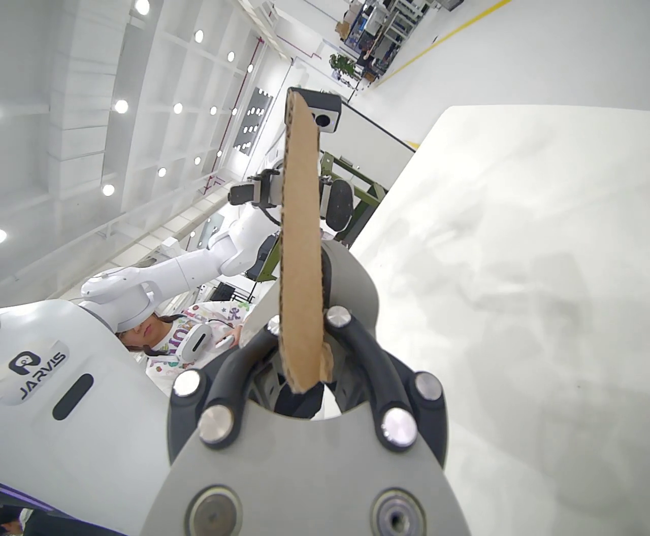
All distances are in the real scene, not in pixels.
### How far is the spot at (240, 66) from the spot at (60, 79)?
4.196 m

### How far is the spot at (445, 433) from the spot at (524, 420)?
0.197 m

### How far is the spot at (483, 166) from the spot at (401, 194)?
0.224 m

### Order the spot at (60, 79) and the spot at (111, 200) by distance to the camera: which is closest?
the spot at (60, 79)

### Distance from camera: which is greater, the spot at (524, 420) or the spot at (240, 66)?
the spot at (240, 66)

